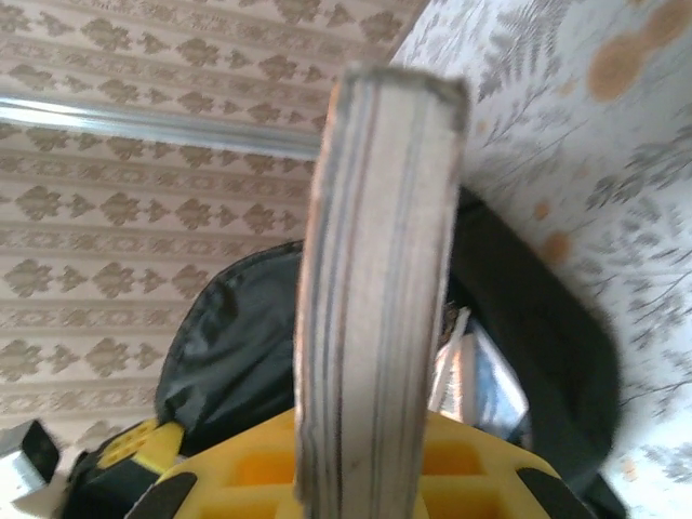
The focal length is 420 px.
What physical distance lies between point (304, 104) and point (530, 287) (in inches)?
26.00

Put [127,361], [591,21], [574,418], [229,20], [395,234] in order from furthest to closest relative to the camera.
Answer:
[127,361], [229,20], [591,21], [574,418], [395,234]

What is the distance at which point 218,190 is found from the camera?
0.899 m

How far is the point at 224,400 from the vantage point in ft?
1.183

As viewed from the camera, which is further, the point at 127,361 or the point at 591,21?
the point at 127,361

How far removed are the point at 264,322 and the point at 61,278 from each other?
0.599 meters

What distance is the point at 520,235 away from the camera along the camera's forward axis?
0.399 meters

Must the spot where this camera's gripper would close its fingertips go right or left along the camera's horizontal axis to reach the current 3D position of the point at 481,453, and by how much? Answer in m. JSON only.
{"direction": "right", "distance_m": 0.020}

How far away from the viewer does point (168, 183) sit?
86.4cm

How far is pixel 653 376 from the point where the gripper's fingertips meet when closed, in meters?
0.279

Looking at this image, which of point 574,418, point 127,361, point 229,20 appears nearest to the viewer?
point 574,418

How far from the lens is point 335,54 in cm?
72.4

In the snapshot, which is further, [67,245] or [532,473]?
[67,245]

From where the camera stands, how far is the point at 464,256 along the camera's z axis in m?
0.365

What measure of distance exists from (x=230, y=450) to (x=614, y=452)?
0.333m

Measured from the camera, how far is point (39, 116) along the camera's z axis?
787 mm

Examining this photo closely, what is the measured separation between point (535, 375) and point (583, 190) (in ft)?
0.517

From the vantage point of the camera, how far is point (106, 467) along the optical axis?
333 millimetres

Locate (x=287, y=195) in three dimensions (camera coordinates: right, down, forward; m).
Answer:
(-0.140, -0.144, 0.952)

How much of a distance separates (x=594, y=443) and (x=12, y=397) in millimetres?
833

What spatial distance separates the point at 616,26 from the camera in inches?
12.37

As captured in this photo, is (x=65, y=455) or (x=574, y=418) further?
(x=65, y=455)

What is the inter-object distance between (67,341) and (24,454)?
50.0 centimetres

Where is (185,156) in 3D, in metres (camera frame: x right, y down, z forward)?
(-0.347, -0.218, 0.890)

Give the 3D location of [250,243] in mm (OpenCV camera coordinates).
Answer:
(-209, -33, 895)

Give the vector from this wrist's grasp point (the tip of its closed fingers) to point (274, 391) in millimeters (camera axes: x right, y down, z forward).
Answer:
(-67, 81, 278)

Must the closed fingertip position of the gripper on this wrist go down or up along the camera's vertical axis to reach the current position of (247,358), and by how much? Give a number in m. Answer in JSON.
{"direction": "down", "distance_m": 0.048}
